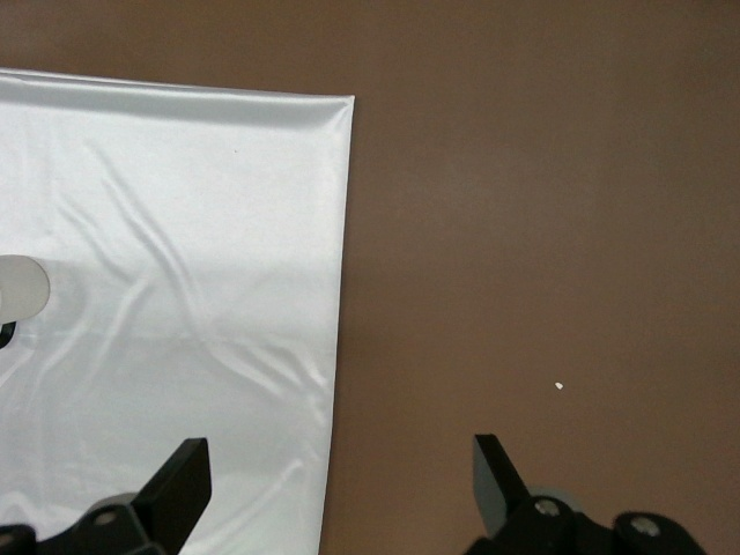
camera depth of the cloth located at (174,231)	592 millimeters
the mug located at (21,287) camera depth	554 millimeters
camera range to the surface at (552,125)	560 millimeters
the surface at (436,171) range from camera	571 millimeters
estimated depth of the surface at (466,230)	578 millimeters
